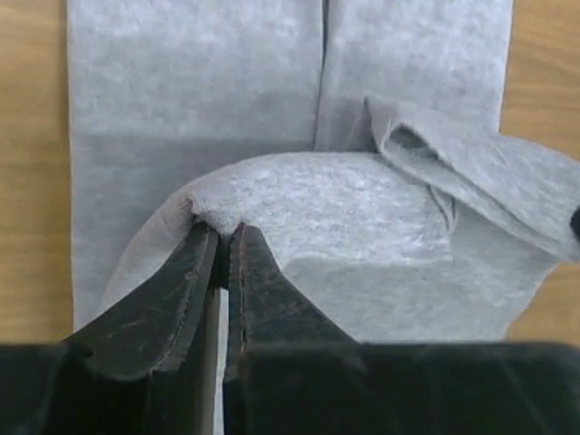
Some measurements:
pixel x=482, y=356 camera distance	3.5 cm
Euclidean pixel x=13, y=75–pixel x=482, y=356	21.0 cm
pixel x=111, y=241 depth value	23.4 cm
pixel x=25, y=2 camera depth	20.2 cm
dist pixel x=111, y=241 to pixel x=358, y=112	11.8 cm
